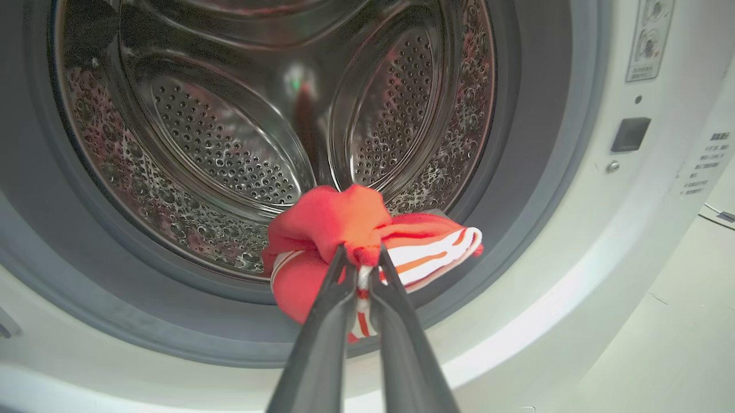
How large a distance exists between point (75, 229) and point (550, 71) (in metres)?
0.265

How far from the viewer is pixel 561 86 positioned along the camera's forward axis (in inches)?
5.53

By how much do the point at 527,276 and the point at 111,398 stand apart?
1.021 ft

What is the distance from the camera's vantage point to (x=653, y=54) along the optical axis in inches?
5.47

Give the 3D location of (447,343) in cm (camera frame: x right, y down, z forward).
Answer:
(6.8, 10.2, 23.6)

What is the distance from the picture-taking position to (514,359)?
242 mm

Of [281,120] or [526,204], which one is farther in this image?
[281,120]

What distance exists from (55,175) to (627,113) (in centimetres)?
31.6

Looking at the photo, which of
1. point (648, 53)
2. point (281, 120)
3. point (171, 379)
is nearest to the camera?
point (648, 53)

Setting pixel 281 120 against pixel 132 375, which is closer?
pixel 132 375

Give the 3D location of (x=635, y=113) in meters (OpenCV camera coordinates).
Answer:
(0.156, -0.063, 0.156)

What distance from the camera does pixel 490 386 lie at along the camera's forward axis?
0.852 ft

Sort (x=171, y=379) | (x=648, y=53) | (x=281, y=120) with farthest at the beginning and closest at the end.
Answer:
(x=281, y=120) > (x=171, y=379) > (x=648, y=53)

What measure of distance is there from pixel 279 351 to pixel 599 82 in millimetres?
248

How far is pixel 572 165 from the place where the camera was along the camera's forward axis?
166 millimetres

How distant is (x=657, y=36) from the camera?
134mm

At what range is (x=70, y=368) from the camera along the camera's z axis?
0.556ft

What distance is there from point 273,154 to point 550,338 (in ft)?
1.469

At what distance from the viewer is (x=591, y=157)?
0.168 meters

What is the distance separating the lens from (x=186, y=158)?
1.410 feet

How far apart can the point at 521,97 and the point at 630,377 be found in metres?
0.599

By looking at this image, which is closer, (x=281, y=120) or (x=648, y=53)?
(x=648, y=53)

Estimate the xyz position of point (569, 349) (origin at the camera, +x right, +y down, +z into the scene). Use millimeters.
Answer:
(193, 121, 263)
